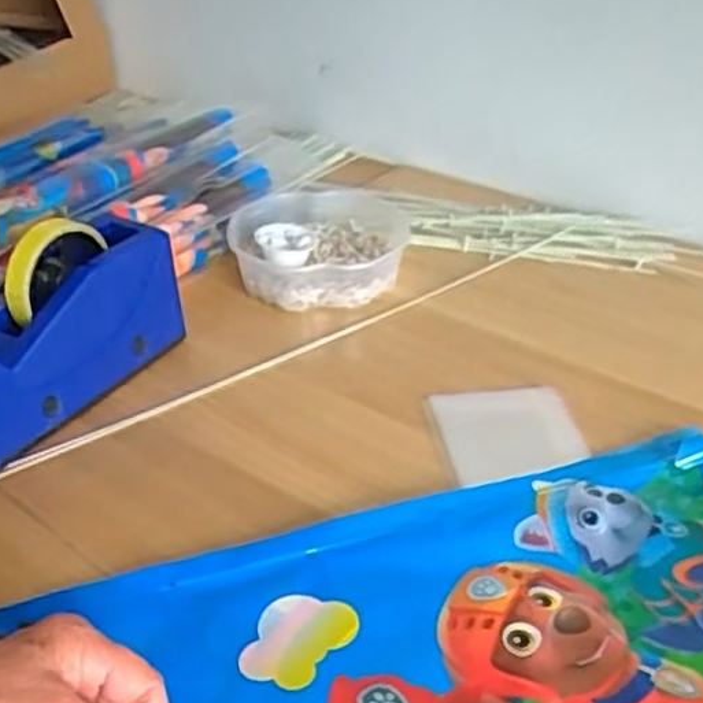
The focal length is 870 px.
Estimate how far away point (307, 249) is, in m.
0.77
